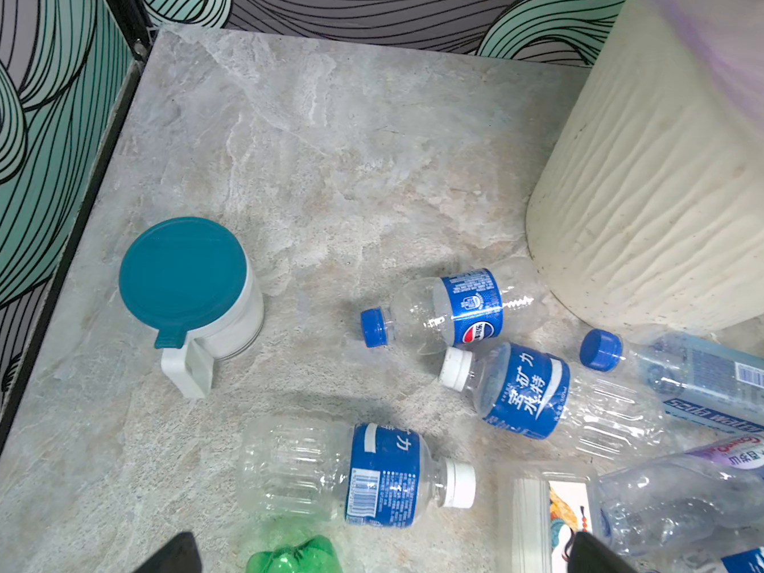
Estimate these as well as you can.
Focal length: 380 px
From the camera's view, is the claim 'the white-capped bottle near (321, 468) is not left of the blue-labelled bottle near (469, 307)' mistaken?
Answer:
yes
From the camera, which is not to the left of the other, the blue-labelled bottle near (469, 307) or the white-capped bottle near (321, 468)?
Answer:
the blue-labelled bottle
